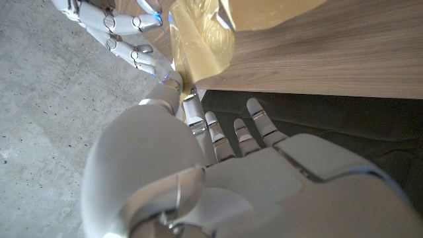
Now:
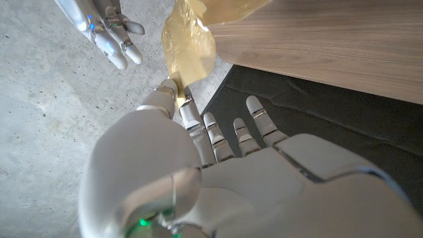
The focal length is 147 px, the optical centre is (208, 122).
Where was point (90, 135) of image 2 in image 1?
[61, 177]
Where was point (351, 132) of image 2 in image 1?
[305, 128]
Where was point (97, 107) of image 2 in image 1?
[69, 146]
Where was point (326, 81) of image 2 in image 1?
[279, 90]
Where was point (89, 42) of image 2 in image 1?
[63, 82]
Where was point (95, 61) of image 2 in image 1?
[68, 99]
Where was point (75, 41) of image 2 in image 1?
[47, 83]
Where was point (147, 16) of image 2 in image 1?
hidden
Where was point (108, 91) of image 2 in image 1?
[82, 128]
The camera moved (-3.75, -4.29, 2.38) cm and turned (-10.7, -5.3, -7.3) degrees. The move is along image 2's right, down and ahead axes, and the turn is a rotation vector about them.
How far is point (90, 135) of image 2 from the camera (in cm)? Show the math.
Match in image 1: (61, 177)
Lens distortion: small, but non-square pixels can throw off triangulation
Depth ≈ 75.1 cm
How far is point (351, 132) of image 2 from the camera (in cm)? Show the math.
Match in image 1: (305, 128)
Lens distortion: small
With the camera's turn undone = (305, 128) rotated by (10.7, 5.3, 7.3) degrees = (326, 114)
Disparity in x = 326 − 351 = -25 px
Pixels from centre = 326 − 208 = 118 px
Depth = (focal length × move right − pixels from centre × move ahead) ÷ disparity = (147 × (-3.75) − 118 × 2.38) ÷ (-25) = (-551.25 − 280.84) ÷ (-25) = -832.09 ÷ (-25) = 33.3 cm
